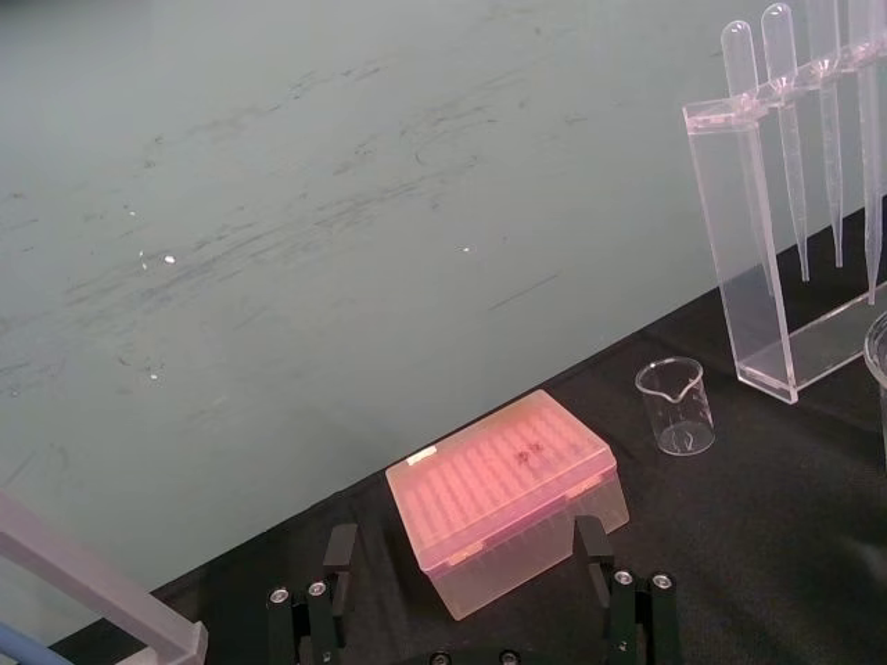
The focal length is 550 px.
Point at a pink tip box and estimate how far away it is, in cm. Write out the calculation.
Location: (502, 488)
Opposite edges: (413, 550), (609, 446)
Size in the image = √((609 − 413)² + (550 − 446)²) = 222 px
Actual size ≈ 11.6 cm
Distance = focal length × actual size / size in the image = 550 × 11.6 / 222 = 28.7 cm
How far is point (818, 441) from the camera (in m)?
0.30
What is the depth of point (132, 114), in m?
0.52
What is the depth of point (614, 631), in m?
0.12
